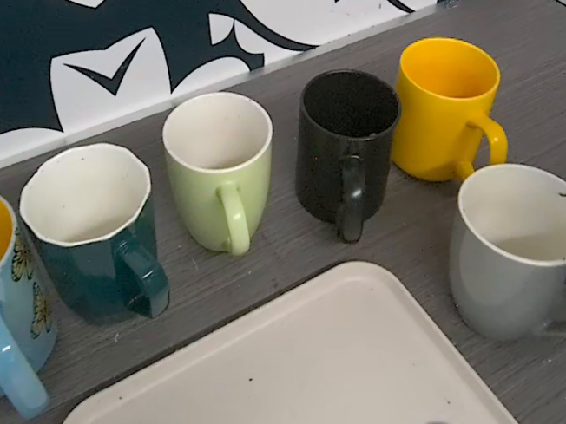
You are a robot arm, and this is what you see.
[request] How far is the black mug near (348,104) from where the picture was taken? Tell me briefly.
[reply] Estimated at 0.508 meters.
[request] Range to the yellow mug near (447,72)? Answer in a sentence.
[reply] I'd estimate 0.533 meters.
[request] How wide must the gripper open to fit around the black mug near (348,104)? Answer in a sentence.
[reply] My estimate is 0.073 meters.
